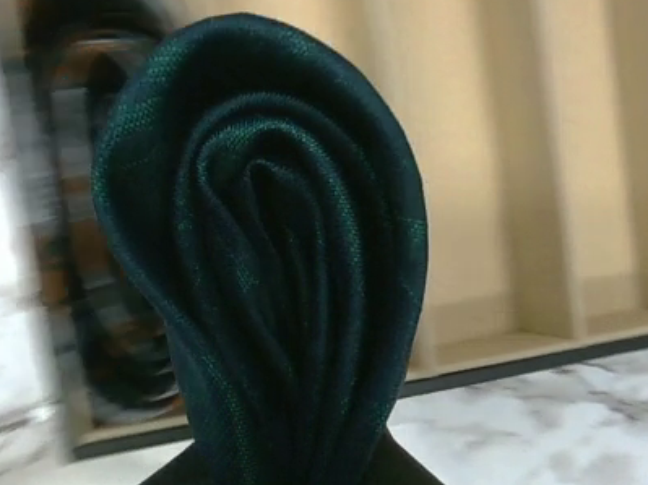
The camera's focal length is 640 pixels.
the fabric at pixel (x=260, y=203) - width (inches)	1.4
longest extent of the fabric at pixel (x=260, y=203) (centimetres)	5.9
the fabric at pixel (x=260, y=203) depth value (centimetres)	8.1
